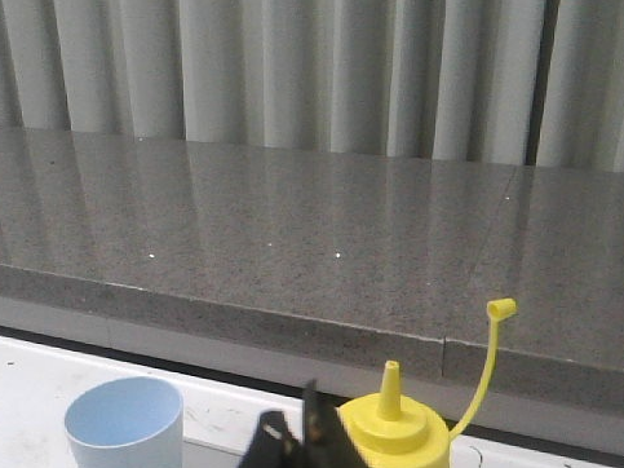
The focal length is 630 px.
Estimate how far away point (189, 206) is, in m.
0.894
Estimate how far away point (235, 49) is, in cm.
123.0
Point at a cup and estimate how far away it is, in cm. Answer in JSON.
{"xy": [124, 425], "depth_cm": 43.7}
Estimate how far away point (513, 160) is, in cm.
108.1
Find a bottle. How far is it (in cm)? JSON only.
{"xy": [399, 436], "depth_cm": 30.4}
